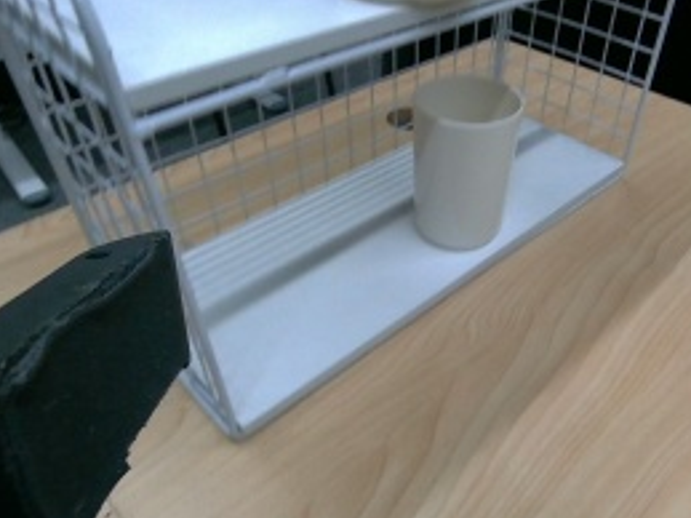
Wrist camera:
What's the distance to pixel (4, 174) from the camera position? I need it in centimetres. Tell me briefly.
Somewhere near 182.5 cm.
Less than 80 cm from the camera: is that where pixel (348, 369) is? Write 1 for yes and 0 for no.
1
What's farther from the viewpoint: pixel (366, 17) or pixel (646, 233)? Tell me briefly.
Pixel (646, 233), it's more distant.
Which would the camera see as farther away: pixel (337, 228) or pixel (252, 452)? Tell me briefly.
Pixel (337, 228), I'd say.
